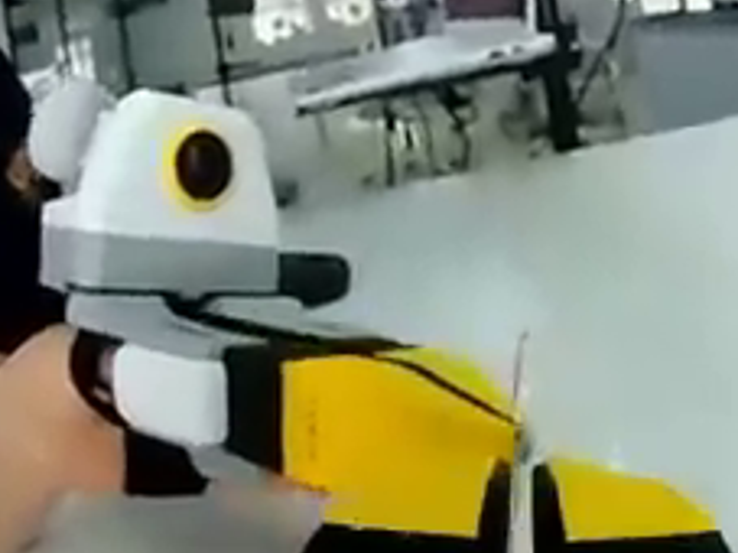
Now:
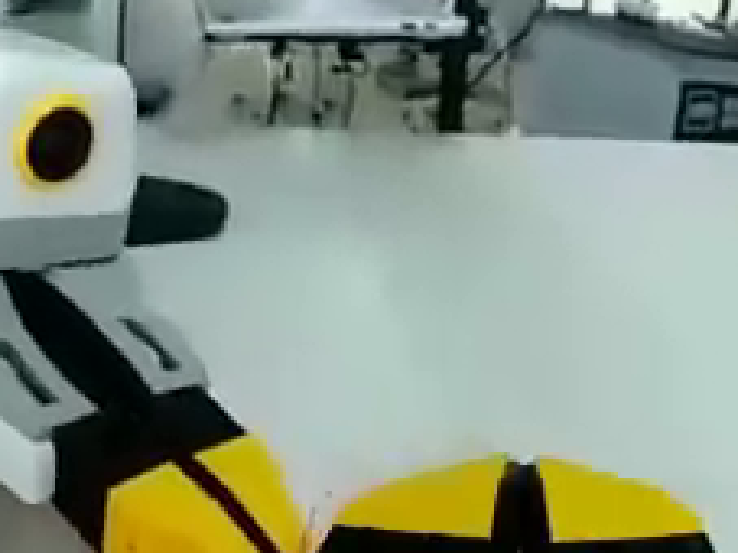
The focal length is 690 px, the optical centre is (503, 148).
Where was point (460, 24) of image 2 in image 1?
[547, 41]
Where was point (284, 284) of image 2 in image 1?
[418, 326]
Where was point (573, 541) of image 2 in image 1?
on the gripper
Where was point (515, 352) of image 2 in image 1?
[659, 341]
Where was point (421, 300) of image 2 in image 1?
[557, 312]
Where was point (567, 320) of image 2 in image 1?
[708, 299]
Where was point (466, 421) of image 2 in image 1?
[616, 418]
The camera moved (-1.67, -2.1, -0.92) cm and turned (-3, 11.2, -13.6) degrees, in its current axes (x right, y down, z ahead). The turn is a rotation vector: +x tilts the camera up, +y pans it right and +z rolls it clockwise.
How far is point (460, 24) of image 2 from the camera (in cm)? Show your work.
Same point in image 1: (547, 41)
Lens distortion: small
Without the rotation = (547, 41) rotated by (3, -11.2, 13.6) degrees = (441, 1)
Disparity in y = 1 − 24 = -23 px
Pixels from centre = 1 − 148 = -147 px
Depth = (focal length × move down − pixels from centre × move ahead) ÷ disparity = (690 × (-2.1) − (-147) × (-0.92)) ÷ (-23) = (-1449 − 135.24) ÷ (-23) = -1584.24 ÷ (-23) = 68.9 cm
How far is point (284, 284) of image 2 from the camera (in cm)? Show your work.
Same point in image 1: (418, 326)
Lens distortion: too large to triangulate
Estimated depth ≈ 40.3 cm
